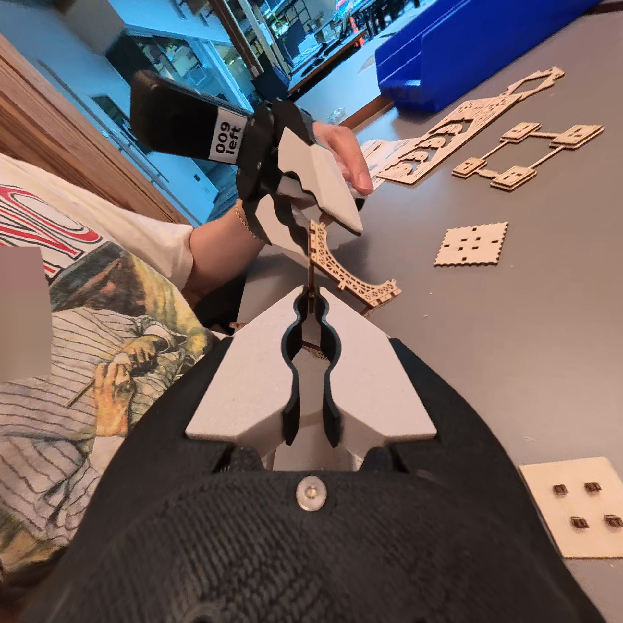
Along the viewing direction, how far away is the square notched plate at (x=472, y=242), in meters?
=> 0.222 meters.
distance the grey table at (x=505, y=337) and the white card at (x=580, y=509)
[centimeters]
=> 8.8 centimeters.
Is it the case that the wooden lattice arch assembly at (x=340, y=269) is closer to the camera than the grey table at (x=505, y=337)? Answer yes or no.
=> Yes.
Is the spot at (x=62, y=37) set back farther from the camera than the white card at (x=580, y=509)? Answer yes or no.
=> Yes.
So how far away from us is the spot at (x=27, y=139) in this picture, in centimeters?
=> 57.2 centimeters.
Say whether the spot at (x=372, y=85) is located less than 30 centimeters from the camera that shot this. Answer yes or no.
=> No.
